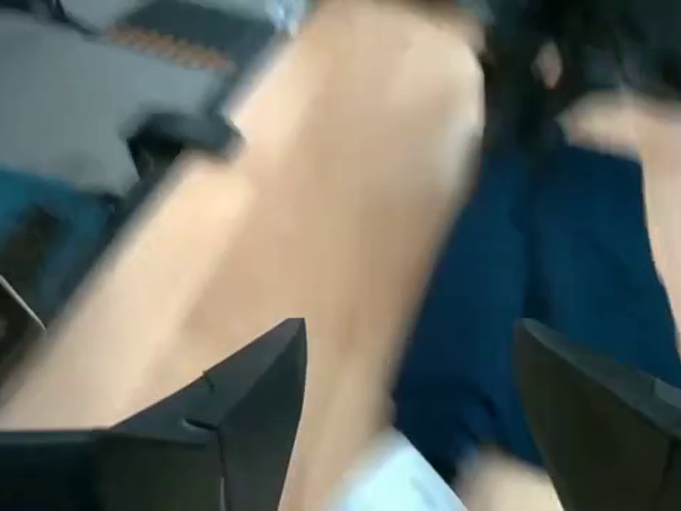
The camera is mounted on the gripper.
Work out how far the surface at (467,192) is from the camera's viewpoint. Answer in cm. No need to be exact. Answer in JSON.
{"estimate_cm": 26}
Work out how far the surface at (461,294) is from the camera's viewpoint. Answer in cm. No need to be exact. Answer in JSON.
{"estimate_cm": 21}
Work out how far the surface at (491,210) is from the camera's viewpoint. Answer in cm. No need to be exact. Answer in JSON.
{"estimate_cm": 25}
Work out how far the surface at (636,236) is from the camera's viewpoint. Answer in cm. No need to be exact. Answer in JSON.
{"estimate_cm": 25}
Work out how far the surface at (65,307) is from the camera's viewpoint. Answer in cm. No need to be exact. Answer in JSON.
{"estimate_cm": 19}
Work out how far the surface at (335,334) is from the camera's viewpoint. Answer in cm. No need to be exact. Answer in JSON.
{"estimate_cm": 20}
